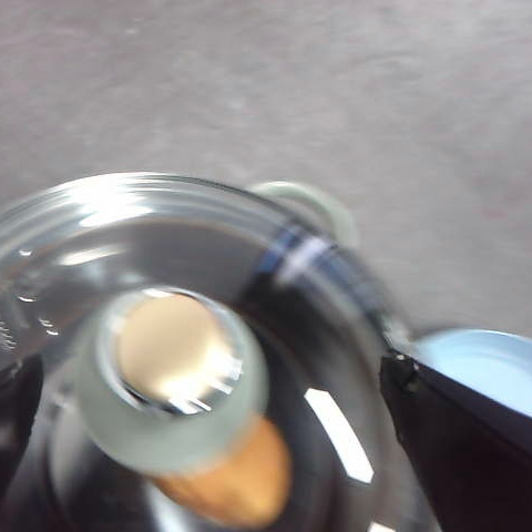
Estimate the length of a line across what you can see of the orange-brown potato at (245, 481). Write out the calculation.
True span ≈ 5.5 cm
Opposite edges: (192, 511), (289, 457)
Apparent span = √((289 − 192)² + (511 − 457)²) = 111 px
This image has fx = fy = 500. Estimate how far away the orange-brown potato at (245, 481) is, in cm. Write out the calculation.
Distance = focal length × true span ÷ apparent span = 500 × 5.5 ÷ 111 = 24.8 cm
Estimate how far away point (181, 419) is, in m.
0.186
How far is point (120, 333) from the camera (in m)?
0.177
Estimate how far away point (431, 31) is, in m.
0.623
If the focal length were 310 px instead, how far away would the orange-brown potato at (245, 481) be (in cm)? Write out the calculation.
Distance = focal length × true span ÷ apparent span = 310 × 5.5 ÷ 111 = 15.4 cm
